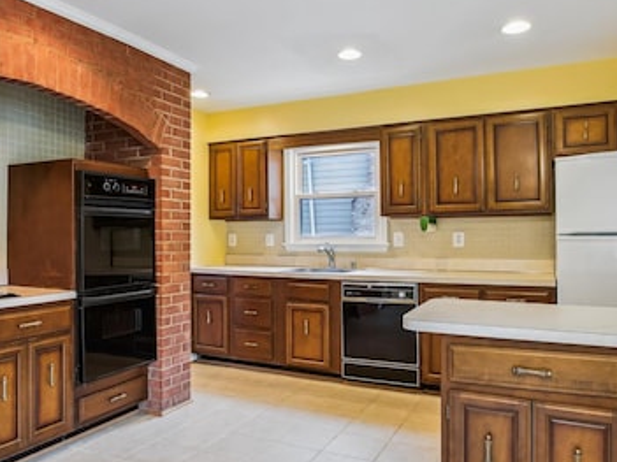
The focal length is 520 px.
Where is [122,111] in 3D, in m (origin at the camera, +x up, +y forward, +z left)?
(0.75, 3.20, 1.18)

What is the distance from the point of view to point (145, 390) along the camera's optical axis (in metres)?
3.54

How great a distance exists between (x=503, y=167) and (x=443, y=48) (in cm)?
109

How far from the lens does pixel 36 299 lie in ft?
9.02

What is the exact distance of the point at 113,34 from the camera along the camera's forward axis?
3148 mm

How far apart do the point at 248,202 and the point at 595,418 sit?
12.4 feet

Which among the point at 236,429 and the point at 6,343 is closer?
the point at 6,343

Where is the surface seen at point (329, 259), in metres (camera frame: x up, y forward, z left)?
(-0.27, 4.98, -0.19)

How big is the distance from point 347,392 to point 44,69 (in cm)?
305

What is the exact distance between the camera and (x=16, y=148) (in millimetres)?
3353

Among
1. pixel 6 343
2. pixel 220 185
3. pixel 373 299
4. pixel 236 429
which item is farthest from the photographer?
pixel 220 185

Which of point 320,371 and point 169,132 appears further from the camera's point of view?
point 320,371

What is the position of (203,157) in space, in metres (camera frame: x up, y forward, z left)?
(0.78, 5.43, 1.12)

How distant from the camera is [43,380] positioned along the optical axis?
2.80m

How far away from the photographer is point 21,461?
2.73 m

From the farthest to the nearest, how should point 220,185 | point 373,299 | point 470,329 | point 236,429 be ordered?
1. point 220,185
2. point 373,299
3. point 236,429
4. point 470,329

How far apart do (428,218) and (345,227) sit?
826 mm

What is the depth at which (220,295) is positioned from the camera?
15.6 feet

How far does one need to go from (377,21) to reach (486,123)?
1474 mm

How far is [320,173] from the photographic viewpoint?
17.0 feet

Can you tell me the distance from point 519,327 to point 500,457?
0.50m

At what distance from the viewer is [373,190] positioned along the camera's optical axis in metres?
4.91

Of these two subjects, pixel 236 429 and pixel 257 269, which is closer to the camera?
pixel 236 429
